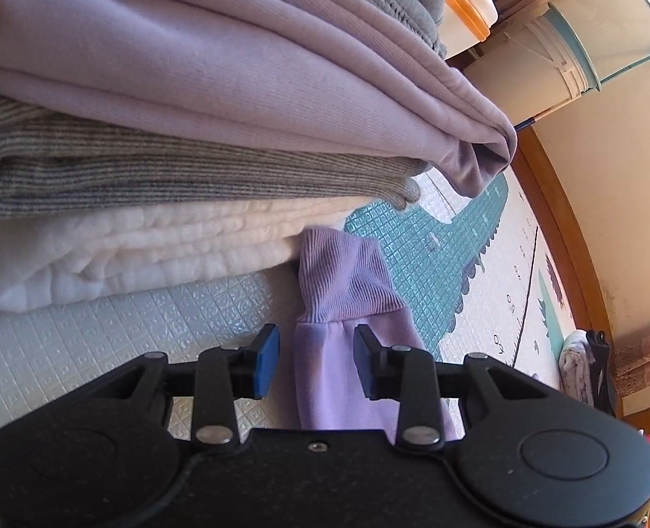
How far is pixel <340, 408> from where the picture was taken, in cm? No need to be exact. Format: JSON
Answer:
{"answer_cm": 17}
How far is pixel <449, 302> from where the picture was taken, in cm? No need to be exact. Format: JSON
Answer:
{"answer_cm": 31}
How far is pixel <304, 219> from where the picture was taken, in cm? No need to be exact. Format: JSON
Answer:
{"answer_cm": 18}
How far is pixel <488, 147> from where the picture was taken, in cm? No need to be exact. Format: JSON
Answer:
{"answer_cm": 18}
